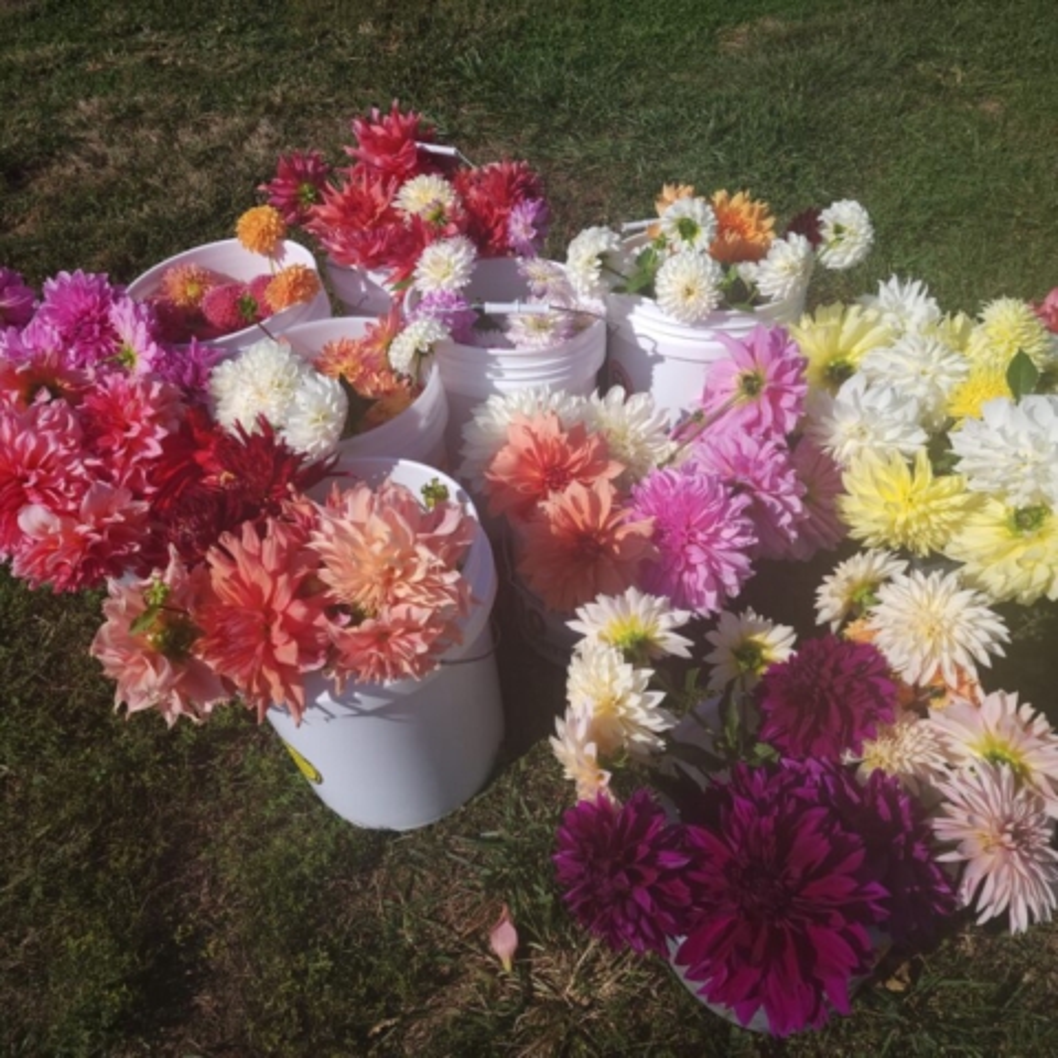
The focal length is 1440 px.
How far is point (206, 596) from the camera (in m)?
1.63
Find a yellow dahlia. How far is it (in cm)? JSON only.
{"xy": [902, 503], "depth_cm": 172.2}
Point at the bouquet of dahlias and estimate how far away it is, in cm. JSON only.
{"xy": [655, 483], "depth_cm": 187.1}
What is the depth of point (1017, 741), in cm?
155.8
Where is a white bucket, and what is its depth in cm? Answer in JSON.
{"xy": [408, 719], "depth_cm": 184.4}
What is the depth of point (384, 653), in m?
1.62
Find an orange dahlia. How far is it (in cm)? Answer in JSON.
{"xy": [741, 228], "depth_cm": 220.3}
